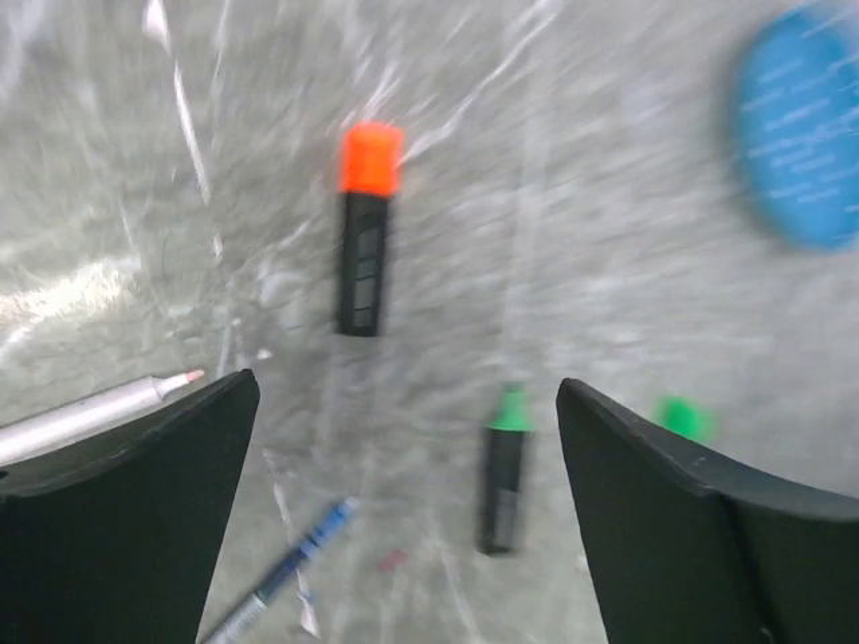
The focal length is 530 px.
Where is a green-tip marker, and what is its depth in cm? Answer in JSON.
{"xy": [505, 432], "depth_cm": 29.6}
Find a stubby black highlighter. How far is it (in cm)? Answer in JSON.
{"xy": [371, 146], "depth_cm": 26.4}
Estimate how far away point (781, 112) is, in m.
0.417
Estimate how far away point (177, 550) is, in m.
0.104
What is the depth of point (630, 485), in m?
0.097
